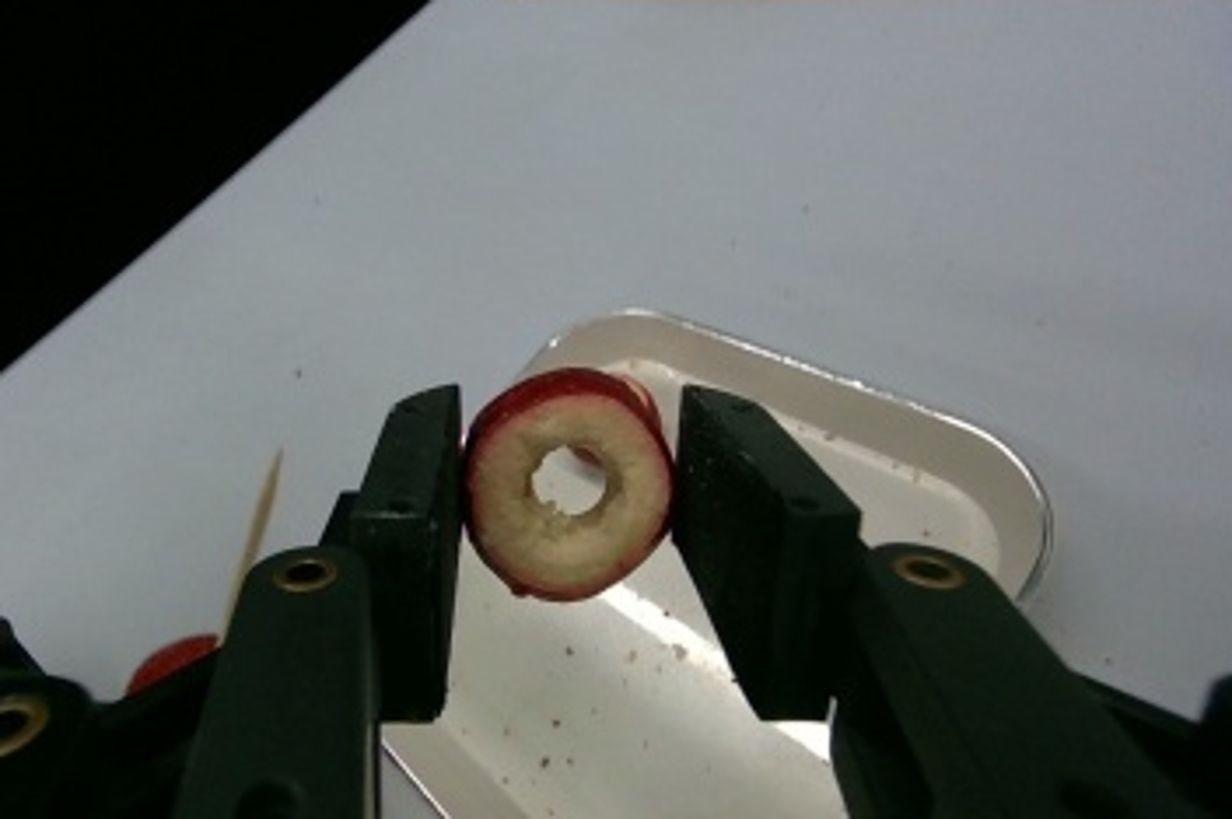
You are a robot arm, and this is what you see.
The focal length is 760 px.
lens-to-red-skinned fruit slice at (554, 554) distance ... 8 cm
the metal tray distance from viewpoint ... 19 cm
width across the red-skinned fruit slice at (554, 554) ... 2 cm
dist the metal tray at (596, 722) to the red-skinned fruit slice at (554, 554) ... 13 cm
